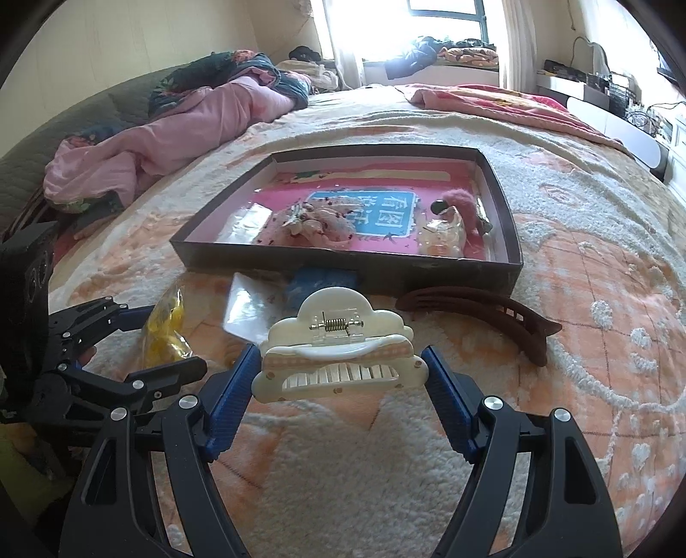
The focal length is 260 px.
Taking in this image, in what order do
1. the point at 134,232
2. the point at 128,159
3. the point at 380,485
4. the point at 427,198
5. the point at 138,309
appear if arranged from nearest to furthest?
the point at 380,485 → the point at 138,309 → the point at 427,198 → the point at 134,232 → the point at 128,159

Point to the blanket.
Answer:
(579,344)

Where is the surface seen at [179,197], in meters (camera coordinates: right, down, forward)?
(-0.337, -0.177, 0.457)

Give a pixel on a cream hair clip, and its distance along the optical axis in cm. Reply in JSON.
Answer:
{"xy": [339, 348], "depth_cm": 9.3}

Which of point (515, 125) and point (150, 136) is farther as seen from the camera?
point (150, 136)

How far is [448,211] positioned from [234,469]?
22.7 cm

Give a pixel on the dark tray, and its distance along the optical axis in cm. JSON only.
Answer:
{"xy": [343, 260], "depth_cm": 16.5}

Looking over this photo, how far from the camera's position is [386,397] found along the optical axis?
0.127m

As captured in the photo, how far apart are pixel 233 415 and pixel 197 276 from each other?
194 mm

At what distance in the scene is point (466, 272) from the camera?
14.3 cm

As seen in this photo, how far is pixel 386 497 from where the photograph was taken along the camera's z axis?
86mm

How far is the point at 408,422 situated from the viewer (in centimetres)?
11.5

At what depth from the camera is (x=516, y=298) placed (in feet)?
0.515

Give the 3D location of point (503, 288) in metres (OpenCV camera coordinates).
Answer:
(0.102, 0.004, 0.142)

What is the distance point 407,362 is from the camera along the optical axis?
99mm

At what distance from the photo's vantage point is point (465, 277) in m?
0.146

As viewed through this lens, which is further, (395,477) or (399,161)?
(399,161)

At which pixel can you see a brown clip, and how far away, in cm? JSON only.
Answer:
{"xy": [485, 316], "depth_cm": 14.5}

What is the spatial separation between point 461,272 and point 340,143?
418 mm

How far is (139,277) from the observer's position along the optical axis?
25.6 centimetres

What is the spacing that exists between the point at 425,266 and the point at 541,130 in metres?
0.714
